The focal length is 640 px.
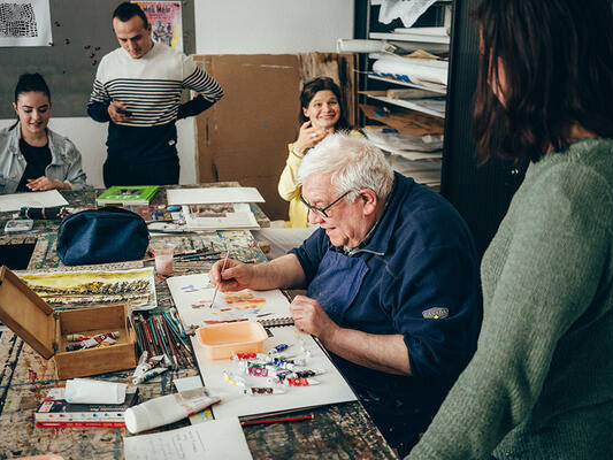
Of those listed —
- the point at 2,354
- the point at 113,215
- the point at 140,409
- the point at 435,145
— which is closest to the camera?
the point at 140,409

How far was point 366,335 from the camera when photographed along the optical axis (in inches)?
65.2

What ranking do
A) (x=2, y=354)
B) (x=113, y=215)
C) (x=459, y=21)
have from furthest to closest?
(x=459, y=21)
(x=113, y=215)
(x=2, y=354)

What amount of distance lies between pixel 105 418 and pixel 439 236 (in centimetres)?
90

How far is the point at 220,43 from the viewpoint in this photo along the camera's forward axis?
4645mm

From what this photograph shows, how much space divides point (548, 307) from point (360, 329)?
0.93m

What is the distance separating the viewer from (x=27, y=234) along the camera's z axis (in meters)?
2.54

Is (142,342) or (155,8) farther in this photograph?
(155,8)

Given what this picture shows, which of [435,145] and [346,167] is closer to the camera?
[346,167]

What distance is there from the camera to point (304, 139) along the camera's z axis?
3191mm

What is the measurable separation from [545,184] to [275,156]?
4083mm

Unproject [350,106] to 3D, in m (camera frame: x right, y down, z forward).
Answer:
(0.34, -0.95, 4.88)

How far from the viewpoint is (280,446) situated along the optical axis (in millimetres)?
1188

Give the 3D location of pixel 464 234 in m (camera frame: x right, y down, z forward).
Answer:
(0.41, 0.01, 1.67)

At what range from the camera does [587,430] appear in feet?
3.33

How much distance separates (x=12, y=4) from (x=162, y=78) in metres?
1.42

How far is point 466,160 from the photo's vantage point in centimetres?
302

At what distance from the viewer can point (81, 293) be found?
1.92 metres

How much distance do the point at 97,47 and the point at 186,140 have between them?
88 centimetres

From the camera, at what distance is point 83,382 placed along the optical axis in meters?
1.37

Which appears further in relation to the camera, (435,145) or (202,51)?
(202,51)

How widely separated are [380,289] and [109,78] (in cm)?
257

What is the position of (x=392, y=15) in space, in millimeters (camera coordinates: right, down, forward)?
(542, -1348, 3996)
